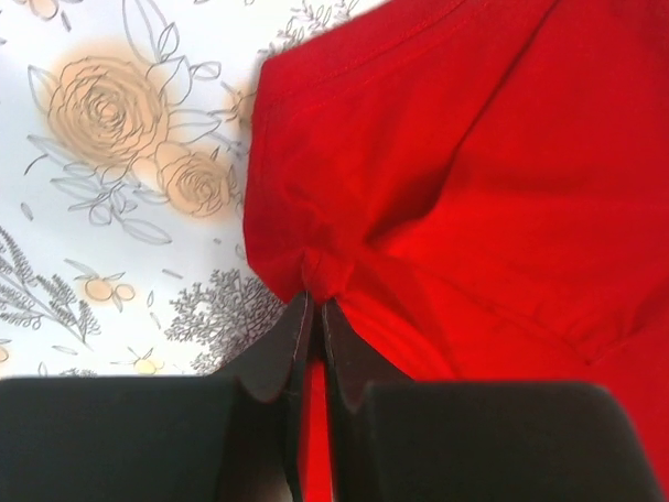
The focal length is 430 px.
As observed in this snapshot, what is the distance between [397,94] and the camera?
0.17m

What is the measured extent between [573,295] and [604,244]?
0.03 m

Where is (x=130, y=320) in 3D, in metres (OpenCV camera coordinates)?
(-0.095, 0.033, 0.197)

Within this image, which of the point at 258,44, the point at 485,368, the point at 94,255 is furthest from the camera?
the point at 485,368

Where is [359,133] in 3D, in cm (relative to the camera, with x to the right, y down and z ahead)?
(1.0, -4.7, 17.4)

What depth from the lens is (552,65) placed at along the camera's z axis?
180mm

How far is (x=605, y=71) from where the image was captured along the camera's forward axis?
7.35 inches

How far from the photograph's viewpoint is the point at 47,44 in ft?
0.47

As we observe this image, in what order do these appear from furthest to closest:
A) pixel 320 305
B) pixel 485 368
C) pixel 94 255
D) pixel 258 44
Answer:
1. pixel 485 368
2. pixel 94 255
3. pixel 258 44
4. pixel 320 305

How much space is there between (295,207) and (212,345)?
8.7 centimetres

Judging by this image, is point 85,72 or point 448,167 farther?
point 448,167

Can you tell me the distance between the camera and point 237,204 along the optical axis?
7.12 inches

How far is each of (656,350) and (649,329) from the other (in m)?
0.02

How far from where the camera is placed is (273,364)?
3.32 inches

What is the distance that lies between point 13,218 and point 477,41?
197 mm

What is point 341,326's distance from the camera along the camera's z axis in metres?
0.11

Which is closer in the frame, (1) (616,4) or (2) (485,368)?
(1) (616,4)

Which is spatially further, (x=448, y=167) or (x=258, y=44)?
(x=448, y=167)

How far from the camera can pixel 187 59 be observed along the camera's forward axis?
15.3 cm

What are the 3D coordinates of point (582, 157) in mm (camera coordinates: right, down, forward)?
(114, -43, 202)

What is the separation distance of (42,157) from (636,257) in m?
0.28

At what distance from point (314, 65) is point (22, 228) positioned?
134 mm

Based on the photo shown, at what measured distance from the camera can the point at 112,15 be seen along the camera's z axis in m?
0.14
